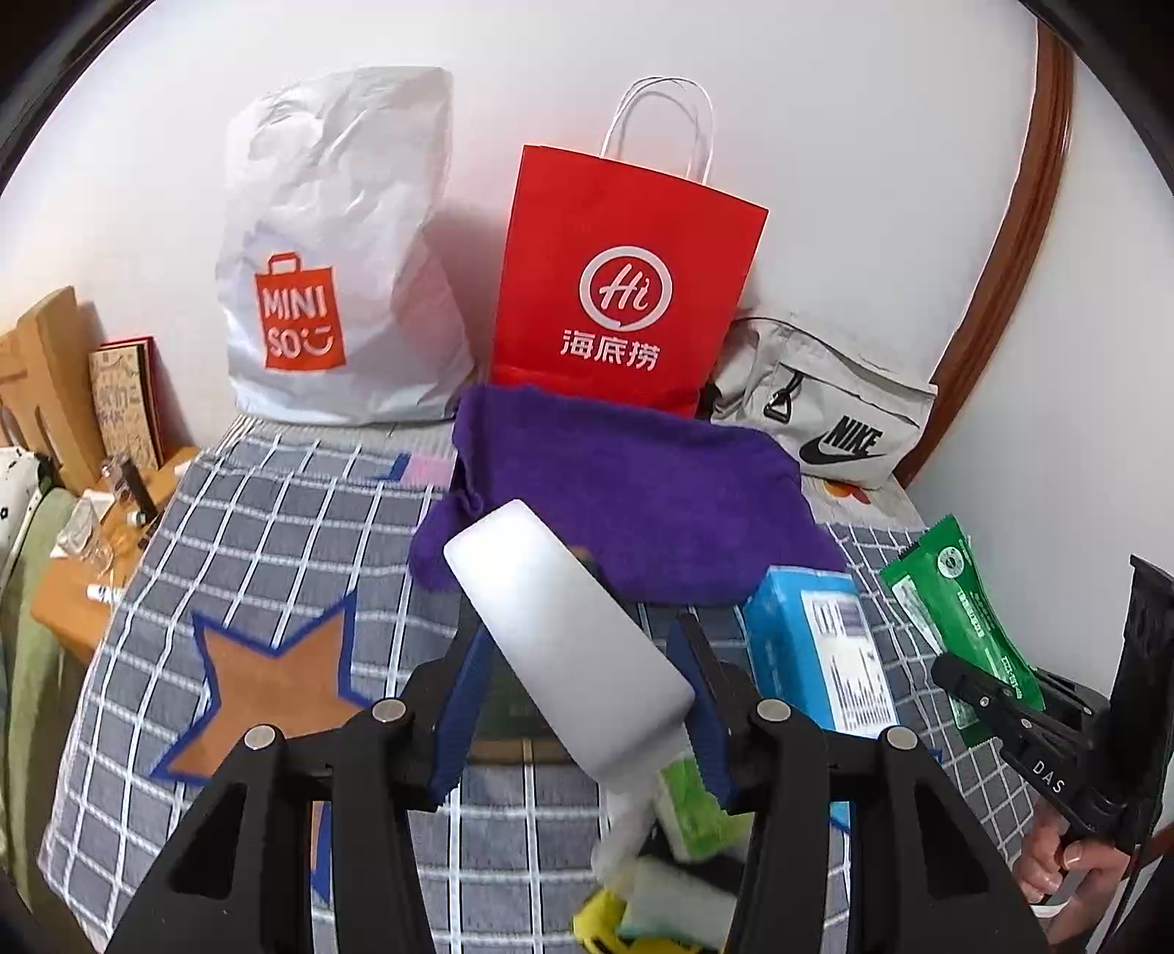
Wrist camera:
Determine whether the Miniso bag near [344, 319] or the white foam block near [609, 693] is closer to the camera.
white foam block

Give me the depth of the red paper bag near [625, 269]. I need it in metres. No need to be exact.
0.36

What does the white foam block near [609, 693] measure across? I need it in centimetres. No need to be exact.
3

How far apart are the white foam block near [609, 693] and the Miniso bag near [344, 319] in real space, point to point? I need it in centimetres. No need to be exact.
33

